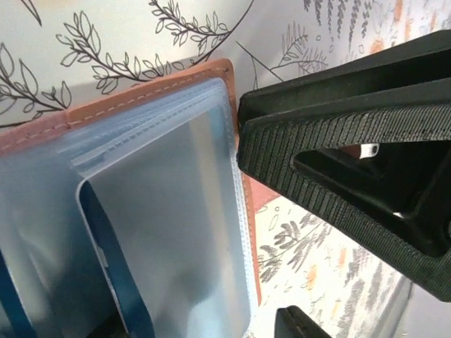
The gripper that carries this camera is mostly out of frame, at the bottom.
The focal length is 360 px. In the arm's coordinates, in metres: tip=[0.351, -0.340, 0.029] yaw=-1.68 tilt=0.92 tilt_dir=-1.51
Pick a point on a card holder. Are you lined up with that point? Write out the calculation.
Card holder: at (101, 192)
Spot straight below the gripper: (174, 306)
Gap right in the image ≈ -0.020 m
Gap up in the image ≈ 0.039 m
Image right, in the arm's axes = (cos(yaw), sin(yaw)) = (cos(-1.68), sin(-1.68)) = (-0.109, -0.994)
Image up, in the arm's axes = (-sin(yaw), cos(yaw)) = (0.994, -0.109)
Move = gap right × image right + gap up × image up = -0.020 × (-0.109, -0.994) + 0.039 × (0.994, -0.109) = (0.041, 0.016) m
Target = tip + move = (0.351, -0.340) + (0.041, 0.016) = (0.392, -0.324) m
Length of the move = √(0.041² + 0.016²) = 0.044 m
Lined up (within 0.02 m)? 0.044 ≥ 0.02, so no
